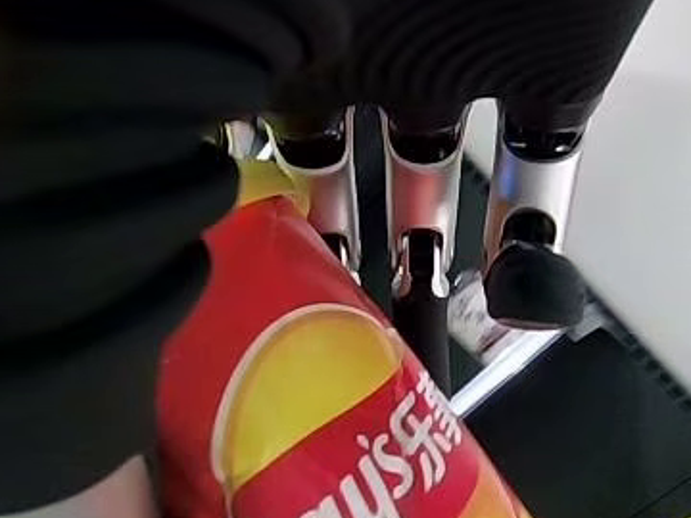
What is the depth value of the spot at pixel (x=114, y=424)?
A: 3.4 cm
B: 7.1 cm
B: 7.1 cm
i need the depth for the spot at pixel (x=290, y=313)
A: 4.3 cm
B: 6.3 cm
C: 3.0 cm
D: 9.2 cm
D: 9.2 cm
More than 10 cm between the camera and the spot at pixel (x=133, y=258)?
A: Yes
B: No
B: No
I'd like the distance from the camera to the spot at pixel (x=302, y=309).
A: 9.3 cm
B: 4.4 cm
A: 9.3 cm
I'm wondering how far the spot at pixel (x=302, y=309) is from the spot at pixel (x=686, y=261).
A: 148.3 cm
B: 77.2 cm
C: 40.2 cm
B: 77.2 cm
